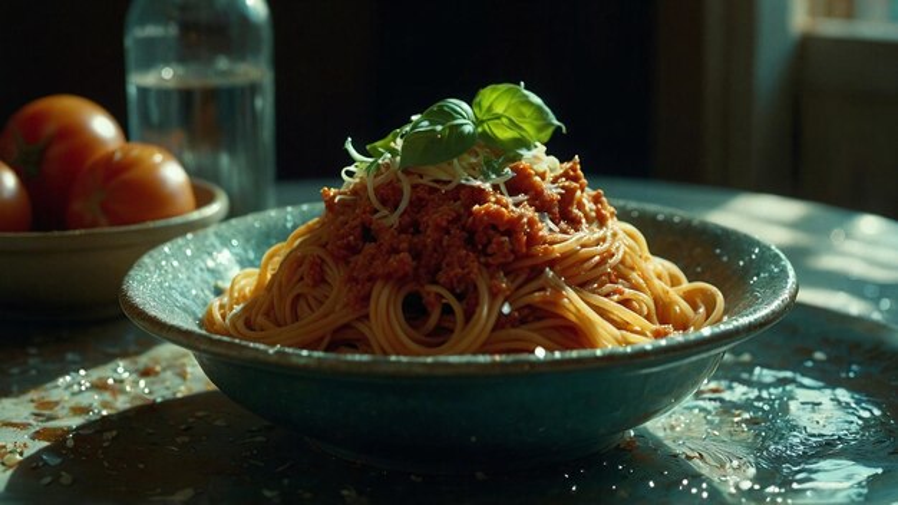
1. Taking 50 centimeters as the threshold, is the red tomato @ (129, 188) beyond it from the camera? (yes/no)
Yes.
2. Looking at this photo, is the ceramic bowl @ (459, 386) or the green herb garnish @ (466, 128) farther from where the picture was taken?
Between the ceramic bowl @ (459, 386) and the green herb garnish @ (466, 128), the more distant from the lens is the green herb garnish.
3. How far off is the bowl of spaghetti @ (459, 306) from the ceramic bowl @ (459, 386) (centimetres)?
Taking depth into account, the ceramic bowl @ (459, 386) and the bowl of spaghetti @ (459, 306) are 8.8 centimeters apart.
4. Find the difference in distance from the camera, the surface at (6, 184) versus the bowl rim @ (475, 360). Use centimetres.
The surface at (6, 184) is more remote from the camera than the bowl rim @ (475, 360) by 28.8 centimeters.
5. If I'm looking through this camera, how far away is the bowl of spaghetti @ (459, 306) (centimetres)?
From where the picture was taken, the bowl of spaghetti @ (459, 306) is about 75.5 centimeters away.
